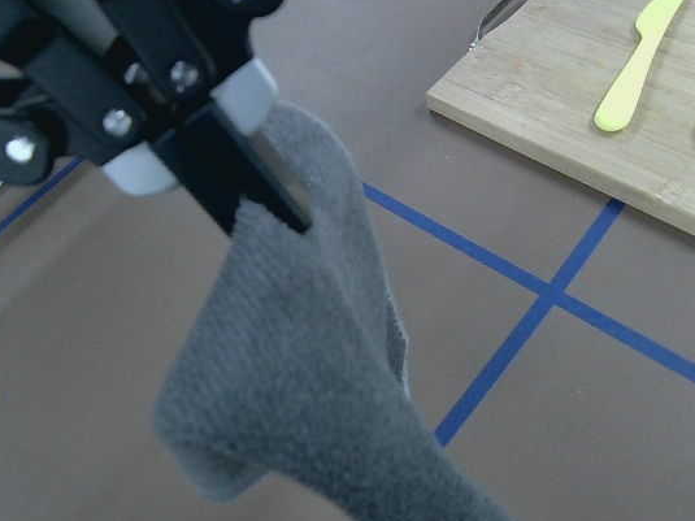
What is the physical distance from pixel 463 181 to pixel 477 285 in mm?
85

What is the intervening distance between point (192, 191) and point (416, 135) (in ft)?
1.163

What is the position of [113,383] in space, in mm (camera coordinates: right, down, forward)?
(-159, 84, 405)

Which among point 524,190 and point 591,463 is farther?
point 524,190

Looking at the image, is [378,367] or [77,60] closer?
[77,60]

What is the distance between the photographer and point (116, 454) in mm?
377

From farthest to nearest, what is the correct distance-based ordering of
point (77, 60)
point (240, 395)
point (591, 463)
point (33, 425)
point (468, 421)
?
point (33, 425)
point (468, 421)
point (591, 463)
point (240, 395)
point (77, 60)

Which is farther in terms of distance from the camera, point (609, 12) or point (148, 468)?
point (609, 12)

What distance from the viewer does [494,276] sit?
38.9cm

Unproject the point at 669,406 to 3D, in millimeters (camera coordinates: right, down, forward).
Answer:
(171, 77, 328)

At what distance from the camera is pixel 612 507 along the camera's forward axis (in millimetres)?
309

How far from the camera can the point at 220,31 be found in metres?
0.113

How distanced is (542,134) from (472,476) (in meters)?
0.233

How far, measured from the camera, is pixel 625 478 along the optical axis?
0.314 metres

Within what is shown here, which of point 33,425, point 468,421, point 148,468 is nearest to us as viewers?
point 468,421

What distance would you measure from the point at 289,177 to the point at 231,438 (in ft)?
0.198

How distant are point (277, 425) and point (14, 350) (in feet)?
1.236

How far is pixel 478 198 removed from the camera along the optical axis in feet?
1.387

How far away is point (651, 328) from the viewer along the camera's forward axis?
35.2 centimetres

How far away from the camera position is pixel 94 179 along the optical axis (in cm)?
51.5

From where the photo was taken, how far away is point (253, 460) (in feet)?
0.457

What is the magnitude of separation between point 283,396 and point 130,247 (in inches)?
14.27

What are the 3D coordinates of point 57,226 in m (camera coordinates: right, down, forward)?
(-0.243, -0.028, 0.495)
